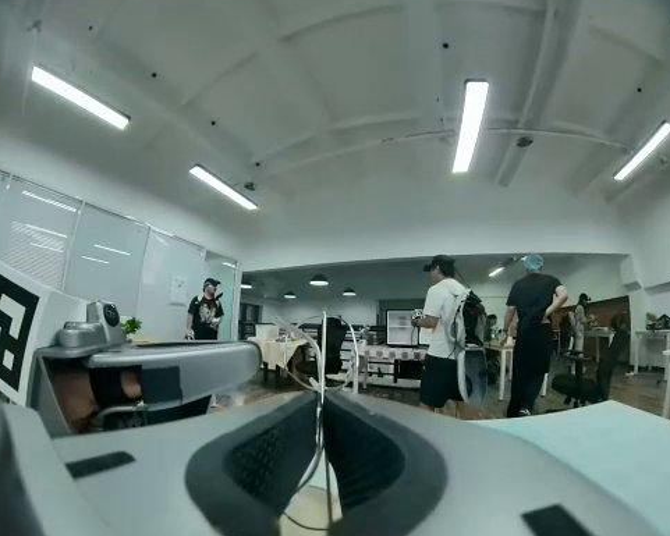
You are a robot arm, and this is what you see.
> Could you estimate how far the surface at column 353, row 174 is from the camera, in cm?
374 centimeters
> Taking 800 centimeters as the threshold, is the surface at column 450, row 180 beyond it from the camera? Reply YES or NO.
NO
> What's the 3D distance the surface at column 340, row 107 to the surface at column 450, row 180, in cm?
221 centimeters
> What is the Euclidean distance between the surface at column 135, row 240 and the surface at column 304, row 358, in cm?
307 centimeters
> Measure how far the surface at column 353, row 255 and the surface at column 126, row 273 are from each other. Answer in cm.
355 centimeters
